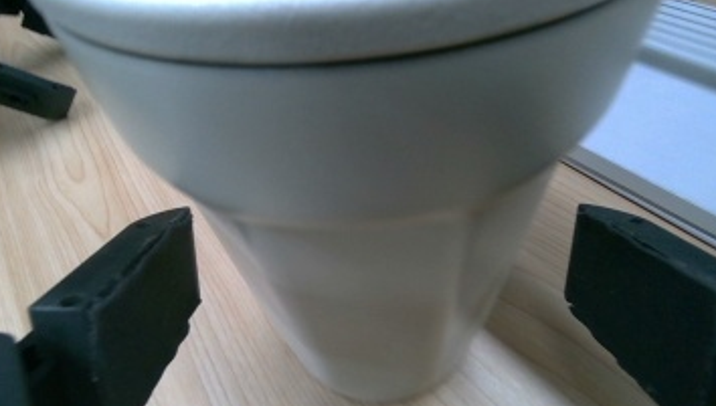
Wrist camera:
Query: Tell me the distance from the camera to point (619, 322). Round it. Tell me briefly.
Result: About 3 inches from the camera.
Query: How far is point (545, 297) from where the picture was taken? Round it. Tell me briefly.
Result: Roughly 7 inches.
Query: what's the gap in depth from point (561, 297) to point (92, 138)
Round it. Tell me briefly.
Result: Estimated 3 inches.
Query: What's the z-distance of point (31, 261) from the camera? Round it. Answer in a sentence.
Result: It's 8 inches away.
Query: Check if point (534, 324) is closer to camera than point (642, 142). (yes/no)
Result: yes
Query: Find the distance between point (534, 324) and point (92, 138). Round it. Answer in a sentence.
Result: The distance is about 10 inches.
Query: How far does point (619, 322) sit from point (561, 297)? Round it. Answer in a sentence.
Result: I get 4 inches.
